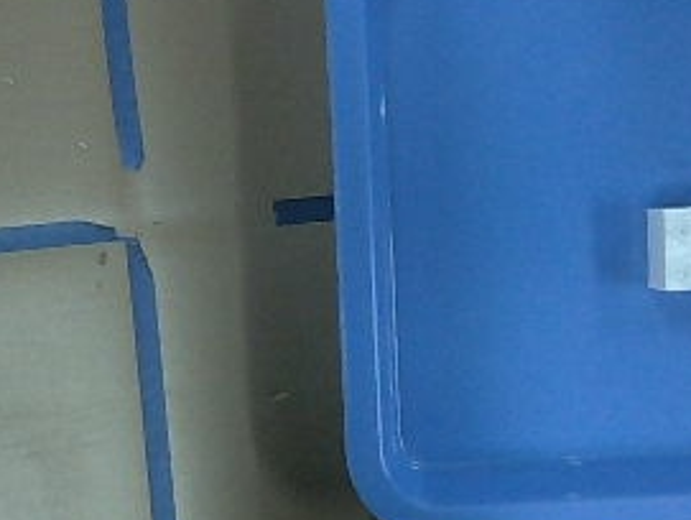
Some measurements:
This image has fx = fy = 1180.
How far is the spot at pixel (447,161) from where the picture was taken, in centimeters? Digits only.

48

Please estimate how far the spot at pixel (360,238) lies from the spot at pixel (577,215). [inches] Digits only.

4

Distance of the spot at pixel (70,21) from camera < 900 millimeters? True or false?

True

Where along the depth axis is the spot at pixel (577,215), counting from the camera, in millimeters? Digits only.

490

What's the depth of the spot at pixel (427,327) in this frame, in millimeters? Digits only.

486

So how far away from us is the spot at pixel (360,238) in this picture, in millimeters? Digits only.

450

